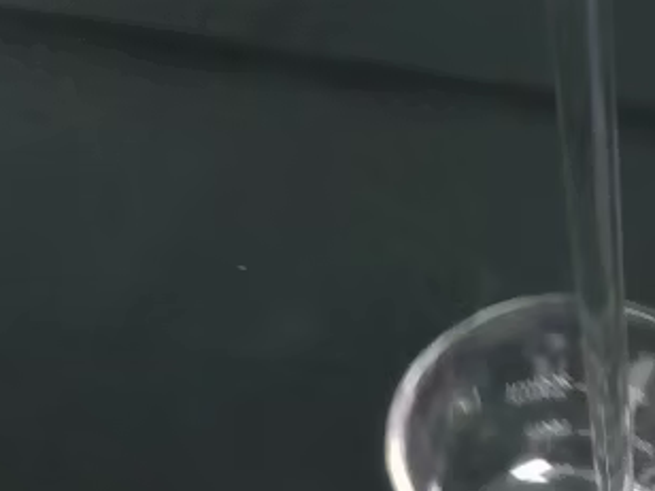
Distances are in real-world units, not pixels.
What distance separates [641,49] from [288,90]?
0.410 feet

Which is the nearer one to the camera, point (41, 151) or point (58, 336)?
point (58, 336)

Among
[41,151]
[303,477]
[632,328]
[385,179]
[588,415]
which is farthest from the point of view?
[41,151]

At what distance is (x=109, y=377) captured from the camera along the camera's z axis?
387 mm

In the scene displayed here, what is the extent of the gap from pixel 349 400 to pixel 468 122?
0.120 meters

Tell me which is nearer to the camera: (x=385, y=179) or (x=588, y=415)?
(x=588, y=415)

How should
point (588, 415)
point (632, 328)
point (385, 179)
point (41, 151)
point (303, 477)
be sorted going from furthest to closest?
point (41, 151) > point (385, 179) > point (303, 477) > point (588, 415) > point (632, 328)

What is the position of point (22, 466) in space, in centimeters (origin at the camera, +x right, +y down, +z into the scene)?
(-8.6, 6.2, 37.0)

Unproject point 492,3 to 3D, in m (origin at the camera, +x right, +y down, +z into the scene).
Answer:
(0.061, -0.091, 0.482)

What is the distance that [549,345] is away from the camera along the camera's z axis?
0.272m

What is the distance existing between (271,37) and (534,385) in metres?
0.242

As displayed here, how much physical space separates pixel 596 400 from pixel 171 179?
204 mm

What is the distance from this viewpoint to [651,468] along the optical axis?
0.941ft

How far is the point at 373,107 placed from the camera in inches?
17.80

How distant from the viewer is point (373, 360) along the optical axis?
1.238ft

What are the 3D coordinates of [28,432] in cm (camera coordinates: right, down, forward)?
(-8.6, 5.4, 37.7)

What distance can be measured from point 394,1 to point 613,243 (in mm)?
149

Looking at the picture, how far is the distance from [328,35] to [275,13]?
2.6 centimetres

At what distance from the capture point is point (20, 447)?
0.374m

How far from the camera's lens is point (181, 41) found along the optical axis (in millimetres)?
492

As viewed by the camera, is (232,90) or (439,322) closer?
(439,322)

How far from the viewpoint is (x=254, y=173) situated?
438 mm

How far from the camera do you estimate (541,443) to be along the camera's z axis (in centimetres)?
29.5
